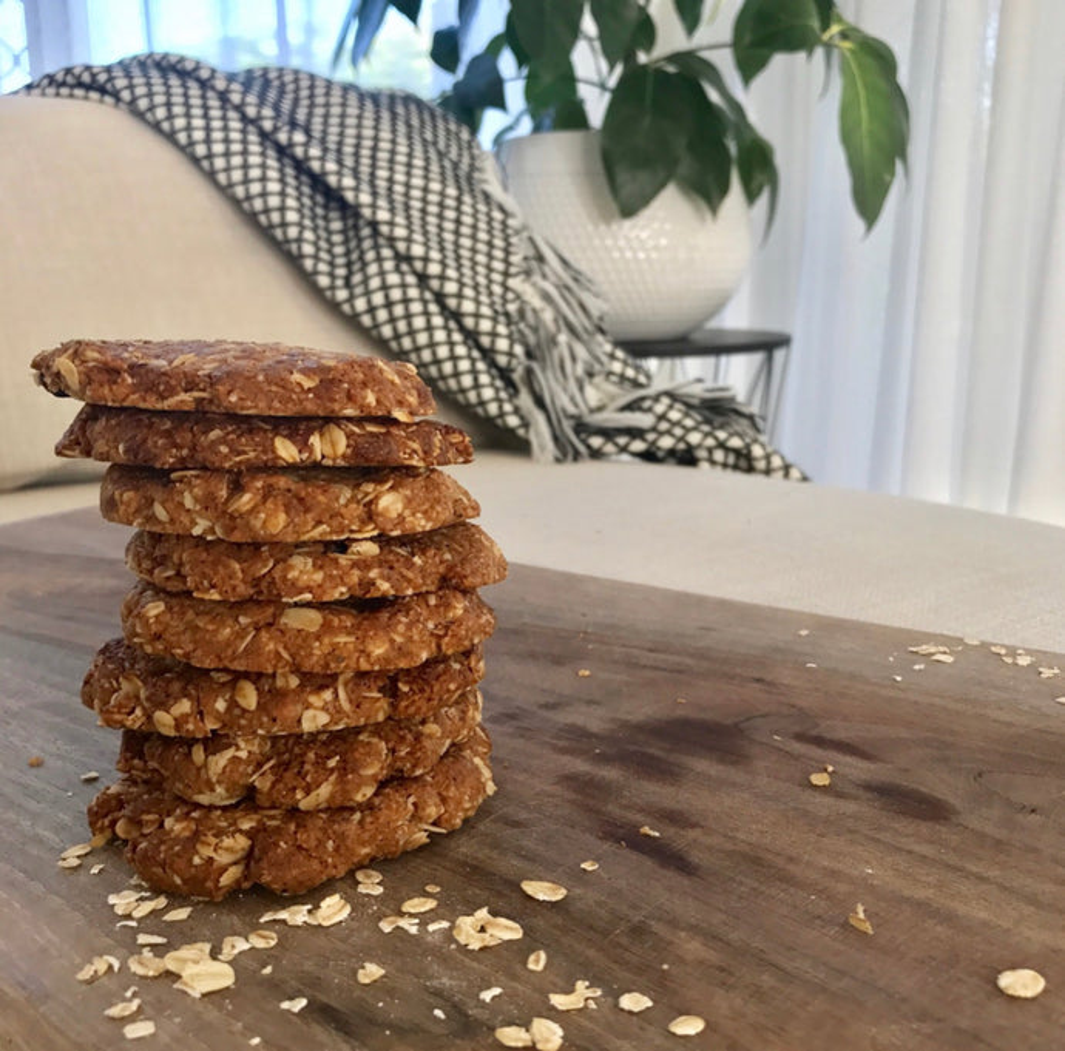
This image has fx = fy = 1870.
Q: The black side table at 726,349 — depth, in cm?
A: About 238 cm.
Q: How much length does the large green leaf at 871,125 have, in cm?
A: I'd put the large green leaf at 871,125 at 23 cm.
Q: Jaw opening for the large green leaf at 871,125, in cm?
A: Around 8 cm, I'd say.
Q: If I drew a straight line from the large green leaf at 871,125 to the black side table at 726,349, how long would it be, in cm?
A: About 33 cm apart.
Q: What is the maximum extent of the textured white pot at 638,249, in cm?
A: Looks like 34 cm.
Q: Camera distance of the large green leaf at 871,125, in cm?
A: Close to 231 cm.
